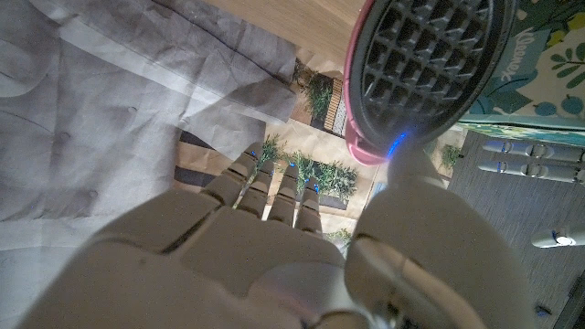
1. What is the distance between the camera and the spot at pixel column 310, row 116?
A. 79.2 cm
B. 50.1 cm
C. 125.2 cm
B
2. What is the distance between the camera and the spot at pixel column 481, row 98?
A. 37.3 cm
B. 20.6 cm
B
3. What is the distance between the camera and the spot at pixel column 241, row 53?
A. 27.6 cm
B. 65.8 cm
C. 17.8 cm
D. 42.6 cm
D
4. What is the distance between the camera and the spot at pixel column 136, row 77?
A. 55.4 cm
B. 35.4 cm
B
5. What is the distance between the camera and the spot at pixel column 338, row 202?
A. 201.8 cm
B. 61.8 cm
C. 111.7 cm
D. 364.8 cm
B
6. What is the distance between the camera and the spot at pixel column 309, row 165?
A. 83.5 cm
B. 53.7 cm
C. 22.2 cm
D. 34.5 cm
B
